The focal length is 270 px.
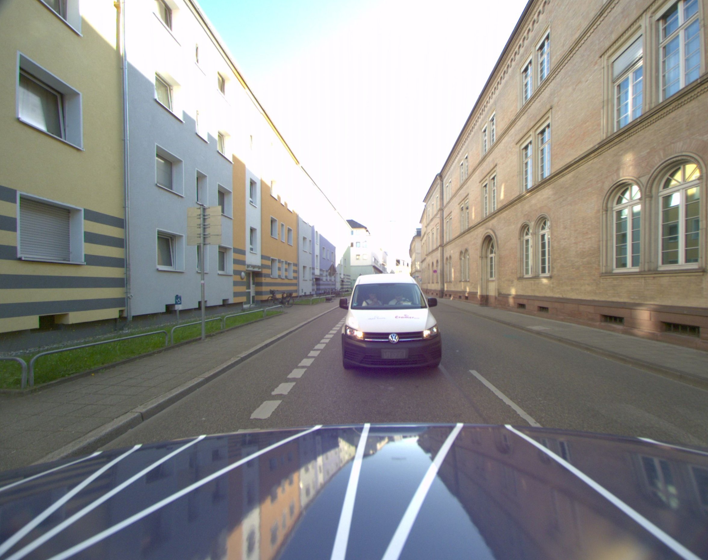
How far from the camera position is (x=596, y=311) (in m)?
8.49

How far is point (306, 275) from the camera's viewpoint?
27.1 meters

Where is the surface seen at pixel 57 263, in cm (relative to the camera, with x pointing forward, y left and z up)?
(680, 690, 37)

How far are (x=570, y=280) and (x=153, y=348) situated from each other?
13.1 meters

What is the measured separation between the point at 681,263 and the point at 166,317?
49.7 feet

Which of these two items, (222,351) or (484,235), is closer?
(222,351)

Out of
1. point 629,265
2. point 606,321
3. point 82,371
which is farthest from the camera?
point 606,321

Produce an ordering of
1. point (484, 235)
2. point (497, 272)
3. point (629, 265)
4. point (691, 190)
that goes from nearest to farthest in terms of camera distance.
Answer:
1. point (691, 190)
2. point (629, 265)
3. point (497, 272)
4. point (484, 235)

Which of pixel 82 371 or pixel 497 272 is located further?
pixel 497 272

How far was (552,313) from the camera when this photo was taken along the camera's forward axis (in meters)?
10.7

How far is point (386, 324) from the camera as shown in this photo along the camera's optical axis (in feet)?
15.4

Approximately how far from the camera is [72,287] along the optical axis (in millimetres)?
6833

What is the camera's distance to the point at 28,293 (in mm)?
5974

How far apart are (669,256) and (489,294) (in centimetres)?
1227

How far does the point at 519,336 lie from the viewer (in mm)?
8863

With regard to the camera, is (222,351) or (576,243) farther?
(576,243)

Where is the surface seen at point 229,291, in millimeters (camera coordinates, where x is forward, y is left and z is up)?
(13579, 5934, -589)

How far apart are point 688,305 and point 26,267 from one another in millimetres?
14307

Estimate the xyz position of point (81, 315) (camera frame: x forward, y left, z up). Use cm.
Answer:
(700, 657, -87)

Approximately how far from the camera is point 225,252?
45.2 feet

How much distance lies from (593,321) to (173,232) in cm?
1466

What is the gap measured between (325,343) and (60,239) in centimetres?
676

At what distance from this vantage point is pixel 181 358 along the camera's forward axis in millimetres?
6132
